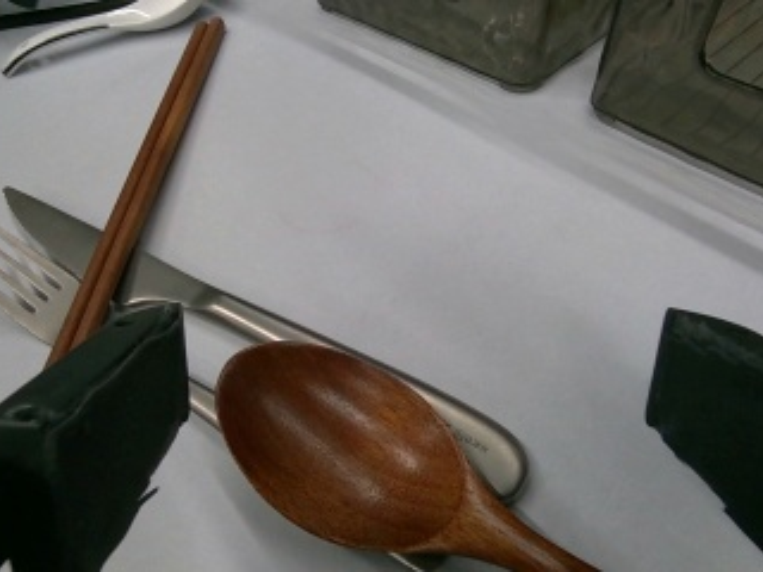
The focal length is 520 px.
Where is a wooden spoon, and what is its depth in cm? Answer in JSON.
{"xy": [337, 439], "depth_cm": 12.2}
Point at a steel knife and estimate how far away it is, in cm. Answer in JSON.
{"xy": [218, 306], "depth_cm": 16.9}
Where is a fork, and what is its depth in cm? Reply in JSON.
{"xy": [3, 275], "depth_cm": 19.9}
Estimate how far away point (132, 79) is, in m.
0.278
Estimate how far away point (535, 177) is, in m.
0.190
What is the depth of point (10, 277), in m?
0.198
